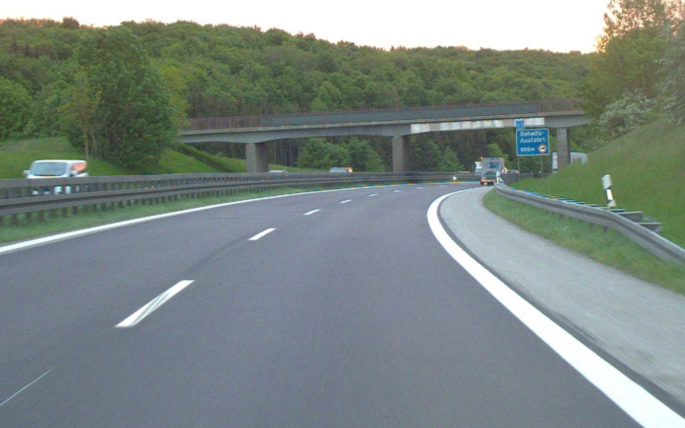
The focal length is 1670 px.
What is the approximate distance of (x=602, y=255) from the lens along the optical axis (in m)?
27.3

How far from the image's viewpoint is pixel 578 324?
15.9 m

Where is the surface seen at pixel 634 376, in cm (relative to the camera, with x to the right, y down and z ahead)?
(212, 117, 1211)

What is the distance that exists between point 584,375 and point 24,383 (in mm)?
4015

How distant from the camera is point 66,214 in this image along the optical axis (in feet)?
130

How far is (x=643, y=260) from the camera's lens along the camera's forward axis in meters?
24.4

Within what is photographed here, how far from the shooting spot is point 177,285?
20508 millimetres

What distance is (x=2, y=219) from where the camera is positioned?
108 feet

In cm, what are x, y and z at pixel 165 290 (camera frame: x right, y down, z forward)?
(-208, 89, 1957)

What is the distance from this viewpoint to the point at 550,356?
1340cm

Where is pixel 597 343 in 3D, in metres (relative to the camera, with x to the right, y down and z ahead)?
(2.18, 1.10, 14.22)

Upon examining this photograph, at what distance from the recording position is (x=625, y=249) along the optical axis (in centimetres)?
2637

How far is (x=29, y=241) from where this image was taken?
97.7ft
